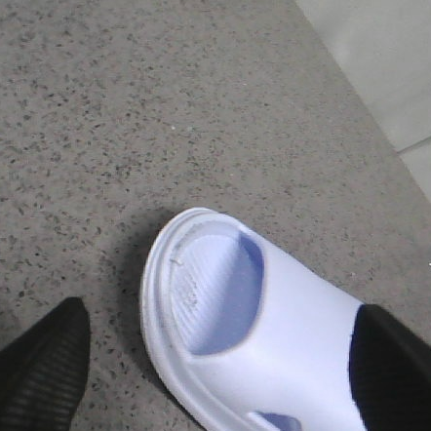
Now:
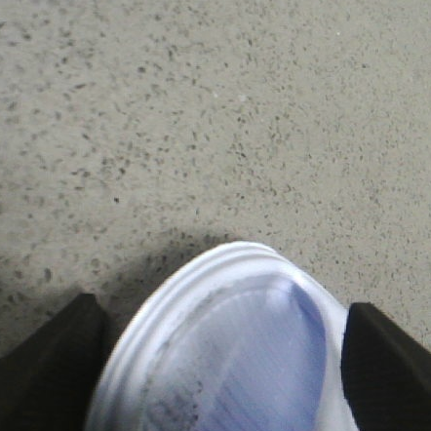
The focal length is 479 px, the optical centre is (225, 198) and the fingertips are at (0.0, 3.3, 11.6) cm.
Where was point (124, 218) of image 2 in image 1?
[133, 201]
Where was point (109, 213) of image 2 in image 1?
[125, 197]
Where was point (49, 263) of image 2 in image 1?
[99, 224]
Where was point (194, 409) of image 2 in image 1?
[194, 295]
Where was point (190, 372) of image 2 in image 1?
[188, 276]
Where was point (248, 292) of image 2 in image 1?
[212, 235]
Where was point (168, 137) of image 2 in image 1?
[149, 154]
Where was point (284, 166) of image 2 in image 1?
[223, 170]
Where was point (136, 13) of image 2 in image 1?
[119, 82]
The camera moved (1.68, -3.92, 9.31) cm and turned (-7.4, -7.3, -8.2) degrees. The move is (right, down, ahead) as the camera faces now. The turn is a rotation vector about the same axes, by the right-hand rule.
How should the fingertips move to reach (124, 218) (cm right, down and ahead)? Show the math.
In image 1: (133, 201)
Lens distortion: small
Without the rotation = (133, 201) rotated by (7.4, 7.3, 8.2) degrees = (199, 131)
Shift in y = 131 - 218 = -87 px
Pixels from centre = 131 - 198 = -67 px
Depth = (focal length * move down - pixels from centre * move ahead) / shift = (479 * (-3.92) - (-67) * 9.31) / (-87) = (-1877.68 - (-623.77)) / (-87) = -1253.91 / (-87) = 14.4 cm
Right of the camera = (x - centre x) * depth / focal length = (124 - 225) * 14.4 / 479 = -3.0 cm
Down from the camera = (y - centre y) * depth / focal length = (218 - 198) * 14.4 / 479 = 0.6 cm
From the fingertips = (right, down, depth) - fingertips = (-3.0, 0.6, 14.4) - (0.0, 3.3, 11.6) = (-3.0, -2.7, 2.8) cm
Between the fingers? no
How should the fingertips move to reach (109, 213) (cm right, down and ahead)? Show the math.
In image 1: (125, 197)
Lens distortion: small
Without the rotation = (125, 197) rotated by (7.4, 7.3, 8.2) degrees = (192, 126)
Shift in y = 126 - 213 = -87 px
Pixels from centre = 126 - 198 = -72 px
Depth = (focal length * move down - pixels from centre * move ahead) / shift = (479 * (-3.92) - (-72) * 9.31) / (-87) = (-1877.68 - (-670.32)) / (-87) = -1207.36 / (-87) = 13.9 cm
Right of the camera = (x - centre x) * depth / focal length = (109 - 225) * 13.9 / 479 = -3.4 cm
Down from the camera = (y - centre y) * depth / focal length = (213 - 198) * 13.9 / 479 = 0.4 cm
From the fingertips = (right, down, depth) - fingertips = (-3.4, 0.4, 13.9) - (0.0, 3.3, 11.6) = (-3.4, -2.9, 2.3) cm
Between the fingers? no
